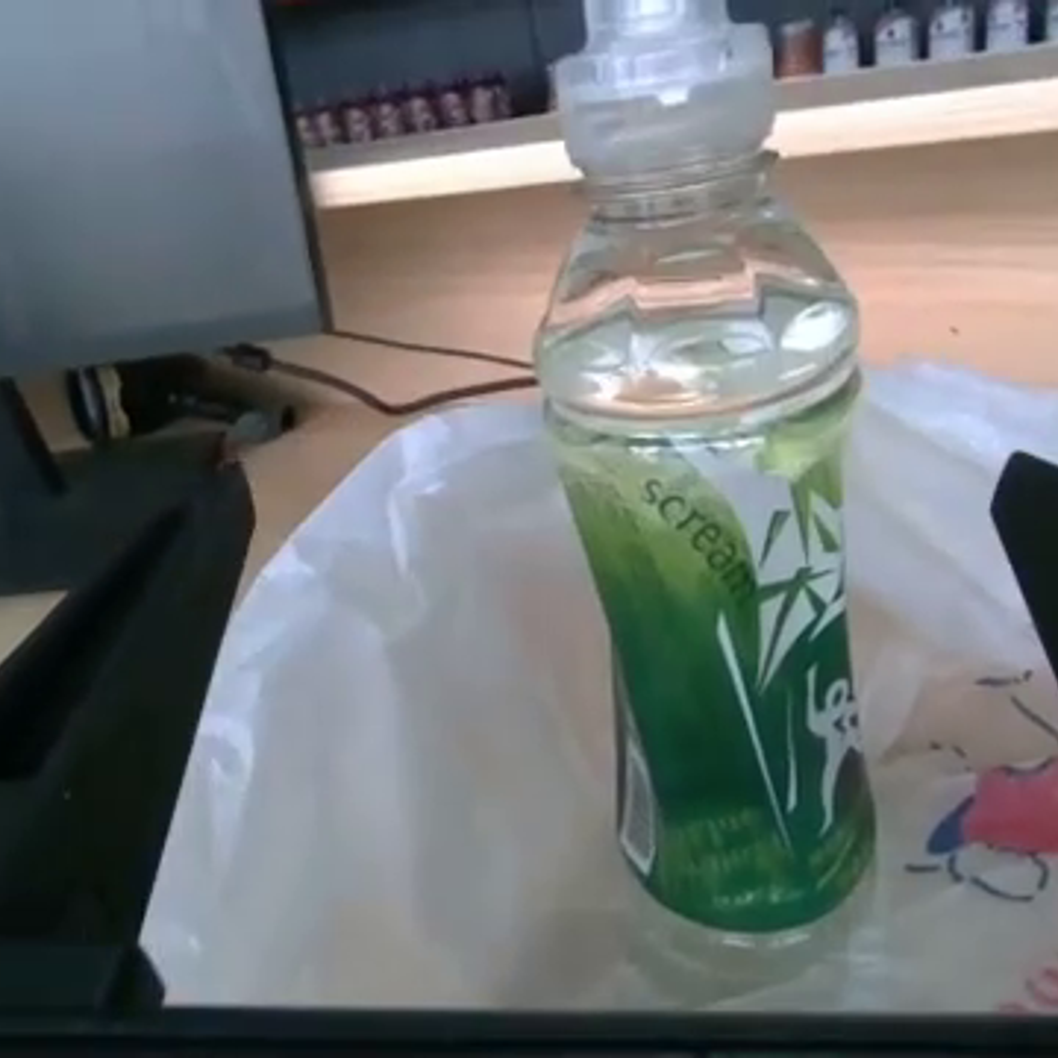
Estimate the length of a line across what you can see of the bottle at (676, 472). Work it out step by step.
True span ≈ 5.6 cm
Endpoints: (560, 477), (842, 467)
Apparent span = √((842 − 560)² + (477 − 467)²) = 282 px
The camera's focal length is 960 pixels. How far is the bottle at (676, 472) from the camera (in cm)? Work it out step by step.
Distance from the camera = focal length × true span / apparent span = 960 × 5.6 / 282 = 19.1 cm
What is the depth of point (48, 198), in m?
0.497
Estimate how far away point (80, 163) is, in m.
0.489
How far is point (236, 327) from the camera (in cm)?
50.7
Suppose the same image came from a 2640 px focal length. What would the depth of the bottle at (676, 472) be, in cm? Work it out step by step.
Distance from the camera = focal length × true span / apparent span = 2640 × 5.6 / 282 = 52.4 cm
